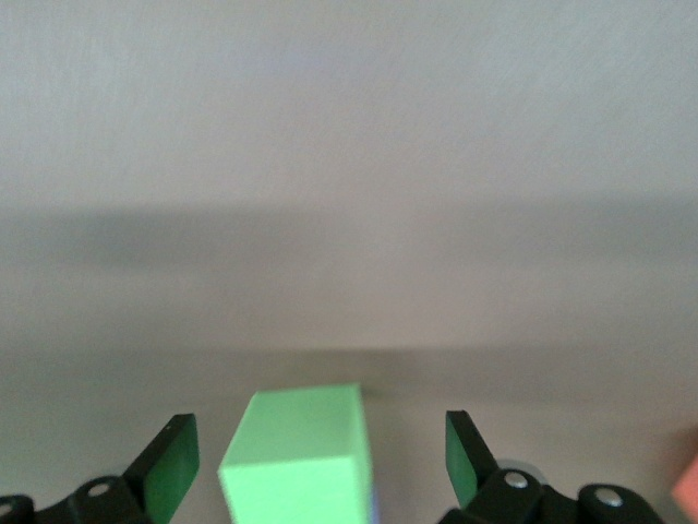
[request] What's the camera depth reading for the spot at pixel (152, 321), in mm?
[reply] 236
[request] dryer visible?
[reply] Nope.
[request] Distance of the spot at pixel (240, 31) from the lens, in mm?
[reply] 193
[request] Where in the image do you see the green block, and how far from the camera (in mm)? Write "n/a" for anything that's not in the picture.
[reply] (295, 459), 176 mm
